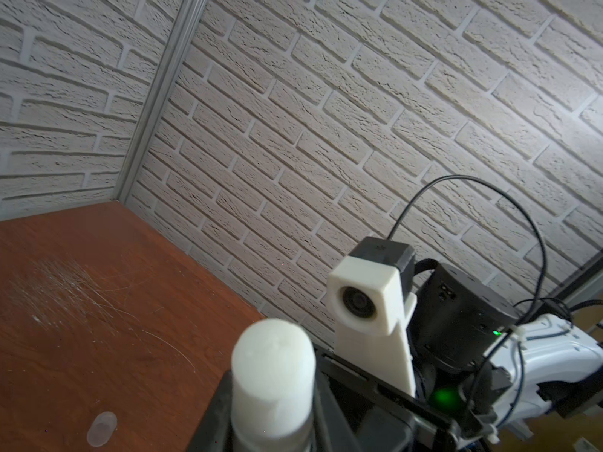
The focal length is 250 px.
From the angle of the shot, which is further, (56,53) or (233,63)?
(233,63)

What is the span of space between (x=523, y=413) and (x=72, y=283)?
0.705 m

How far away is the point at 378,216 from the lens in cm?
63.0

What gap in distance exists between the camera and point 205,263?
721 mm

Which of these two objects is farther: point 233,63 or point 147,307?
point 233,63

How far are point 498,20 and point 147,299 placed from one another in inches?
32.22

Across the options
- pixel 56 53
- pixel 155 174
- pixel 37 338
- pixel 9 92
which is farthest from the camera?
pixel 155 174

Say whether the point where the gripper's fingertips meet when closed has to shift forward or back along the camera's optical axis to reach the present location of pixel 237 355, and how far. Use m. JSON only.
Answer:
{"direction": "back", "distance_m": 0.023}

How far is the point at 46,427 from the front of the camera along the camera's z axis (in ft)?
0.830

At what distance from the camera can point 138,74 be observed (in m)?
0.549

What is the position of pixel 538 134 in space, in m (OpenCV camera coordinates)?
(0.453, -0.165, 0.558)

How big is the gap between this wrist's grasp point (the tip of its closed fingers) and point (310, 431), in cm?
2.2

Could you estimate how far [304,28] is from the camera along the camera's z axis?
0.559m

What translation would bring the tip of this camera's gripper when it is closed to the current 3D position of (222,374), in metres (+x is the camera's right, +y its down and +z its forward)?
(-0.138, 0.207, 0.362)

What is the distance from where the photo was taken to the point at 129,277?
48.4cm

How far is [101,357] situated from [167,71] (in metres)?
0.588

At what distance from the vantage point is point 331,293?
14.0cm

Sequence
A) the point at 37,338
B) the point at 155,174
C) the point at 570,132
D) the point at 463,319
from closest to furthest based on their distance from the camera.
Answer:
1. the point at 463,319
2. the point at 37,338
3. the point at 570,132
4. the point at 155,174

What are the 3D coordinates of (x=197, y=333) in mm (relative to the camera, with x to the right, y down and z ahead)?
(-211, 204, 488)

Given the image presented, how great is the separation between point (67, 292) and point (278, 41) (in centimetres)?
61.8

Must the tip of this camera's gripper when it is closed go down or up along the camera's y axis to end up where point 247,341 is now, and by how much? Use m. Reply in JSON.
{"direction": "up", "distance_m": 0.024}

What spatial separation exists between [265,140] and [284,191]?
0.402 feet

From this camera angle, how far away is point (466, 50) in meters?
0.536

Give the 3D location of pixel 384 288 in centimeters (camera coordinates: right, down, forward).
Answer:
(3.8, 2.8, 12.3)

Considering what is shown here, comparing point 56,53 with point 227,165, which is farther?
point 227,165

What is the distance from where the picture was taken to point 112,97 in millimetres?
520

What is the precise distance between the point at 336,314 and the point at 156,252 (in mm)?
584
